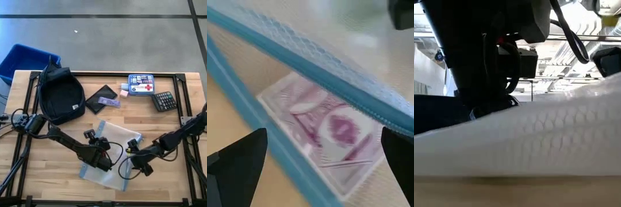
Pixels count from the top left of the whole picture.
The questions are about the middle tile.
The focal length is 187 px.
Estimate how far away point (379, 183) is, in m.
0.14
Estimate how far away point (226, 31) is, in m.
0.17
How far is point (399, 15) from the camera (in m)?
0.15
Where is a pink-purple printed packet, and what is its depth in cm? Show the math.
Position in the image: (328, 135)
Edges: (288, 74), (370, 173)
Size in pixels = √((370 - 288)² + (173 - 74)²) = 129 px
Physical size ≈ 10.3 cm
Depth = focal length × physical size / size in pixels = 187 × 10.3 / 129 = 14.9 cm
